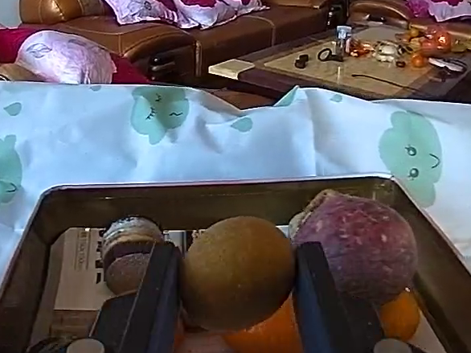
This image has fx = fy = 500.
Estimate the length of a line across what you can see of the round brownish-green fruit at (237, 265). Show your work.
Physical span ≈ 2.7 cm
Edge pixels: (237, 217), (237, 330)
Apparent span = 330 - 217 = 113 px
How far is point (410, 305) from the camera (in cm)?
19.6
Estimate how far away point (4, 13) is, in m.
2.475
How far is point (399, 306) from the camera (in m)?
0.193
